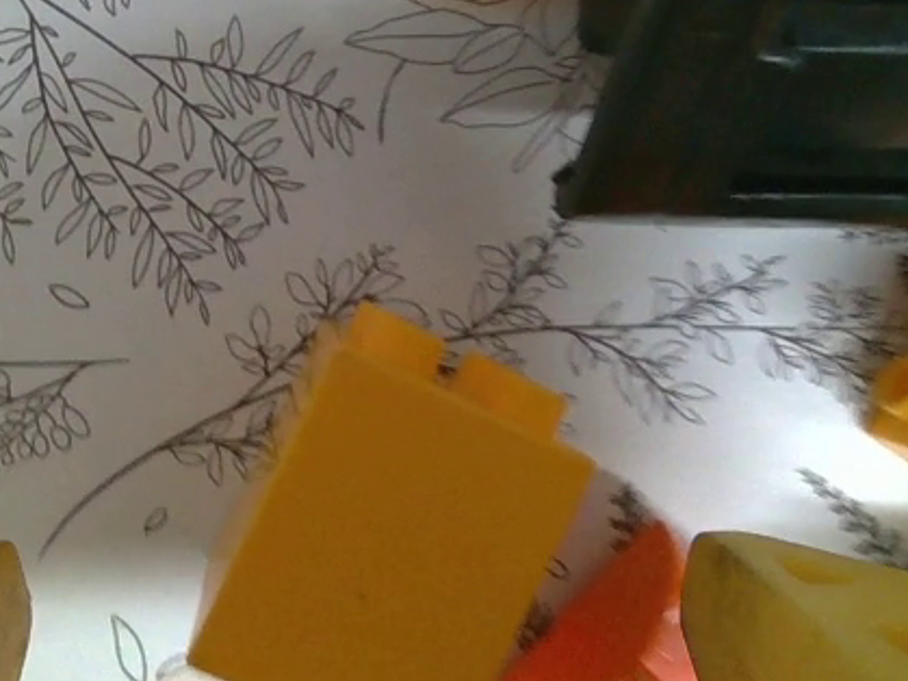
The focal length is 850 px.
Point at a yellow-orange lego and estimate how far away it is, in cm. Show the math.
Position in the image: (373, 573)
Endpoints: (266, 477), (528, 602)
Size in pixels = √((528 - 266)² + (602 - 477)²) = 290 px
Physical size ≈ 3.2 cm
Depth = focal length · physical size / size in pixels = 850 · 3.2 / 290 = 9.4 cm
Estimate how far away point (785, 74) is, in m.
0.078
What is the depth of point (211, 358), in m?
0.119
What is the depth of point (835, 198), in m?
0.090
